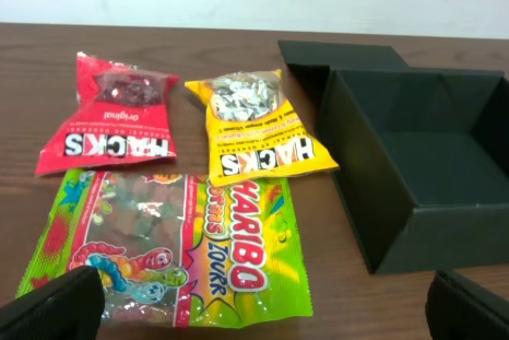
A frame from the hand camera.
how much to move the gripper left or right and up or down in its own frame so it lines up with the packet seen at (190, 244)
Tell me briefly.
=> The gripper should go 5.0 cm left and 8.9 cm down.
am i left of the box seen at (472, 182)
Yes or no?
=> yes
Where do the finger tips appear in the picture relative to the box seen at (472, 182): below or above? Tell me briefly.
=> The finger tips appear below the box seen at (472, 182) in the picture.
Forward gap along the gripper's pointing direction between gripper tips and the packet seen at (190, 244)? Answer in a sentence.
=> The remaining forward travel before the fingers are even with the packet seen at (190, 244) is 12.6 cm.
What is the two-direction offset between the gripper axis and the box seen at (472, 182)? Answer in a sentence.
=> It's 21.7 cm right and 10.7 cm down in the gripper's frame.
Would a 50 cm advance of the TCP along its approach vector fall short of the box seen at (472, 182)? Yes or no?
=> no
